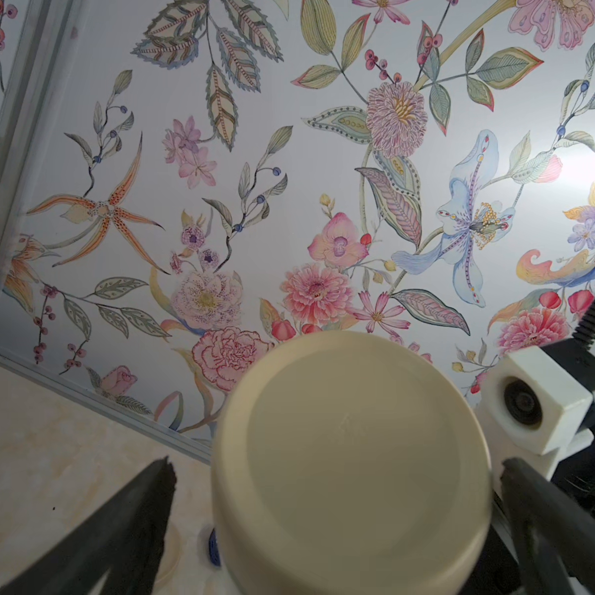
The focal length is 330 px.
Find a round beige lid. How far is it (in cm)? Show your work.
Pixel: (352, 457)
Edges: (212, 463), (489, 463)
Span in pixels = 489 - 212 = 277 px
Real span ~ 7.4 cm
Distance from the camera = focal length * real span / span in pixels = 330 * 7.4 / 277 = 8.8 cm
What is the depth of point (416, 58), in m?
0.47
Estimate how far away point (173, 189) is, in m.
0.52
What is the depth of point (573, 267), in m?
0.58
